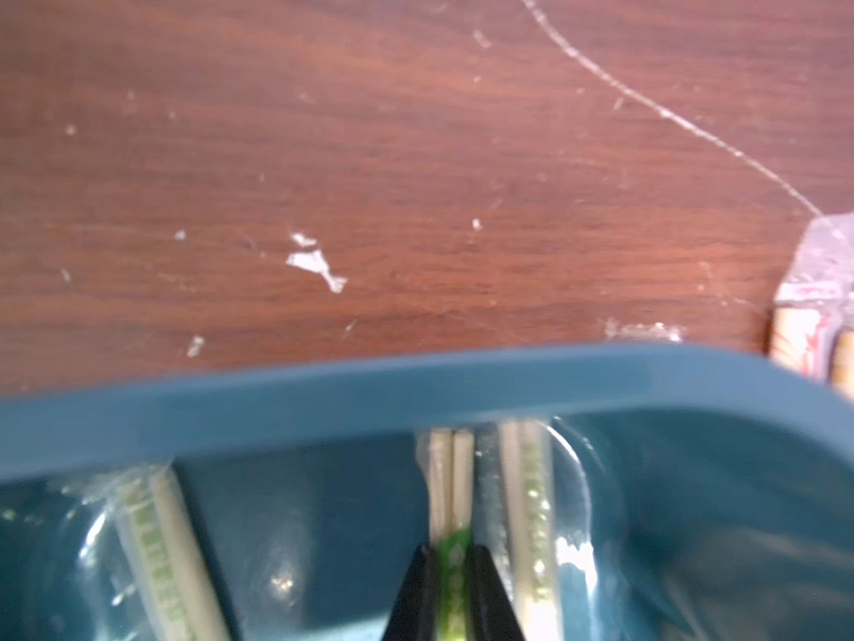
Determine the lateral and vertical displacement of the end effector required to align it with the dark teal storage box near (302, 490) in the tool frame. In m, please.

left by 0.036, then up by 0.017

